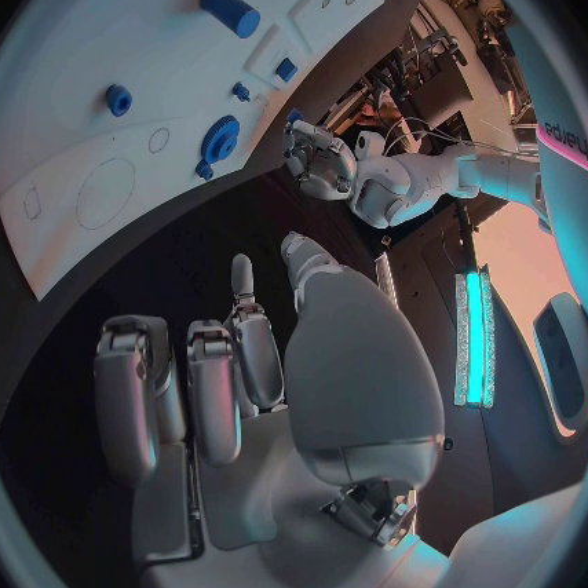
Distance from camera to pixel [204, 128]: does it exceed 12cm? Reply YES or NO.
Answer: YES
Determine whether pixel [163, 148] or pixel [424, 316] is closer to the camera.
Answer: Pixel [163, 148]
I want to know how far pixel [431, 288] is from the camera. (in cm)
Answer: 163.0cm
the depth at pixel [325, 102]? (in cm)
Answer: 43.7cm
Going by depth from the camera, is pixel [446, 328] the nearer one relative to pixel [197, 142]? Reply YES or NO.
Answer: NO
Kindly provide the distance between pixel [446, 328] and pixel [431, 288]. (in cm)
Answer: 43.4cm
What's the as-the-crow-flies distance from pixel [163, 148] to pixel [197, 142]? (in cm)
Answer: 5.4cm
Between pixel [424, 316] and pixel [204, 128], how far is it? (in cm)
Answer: 195.4cm
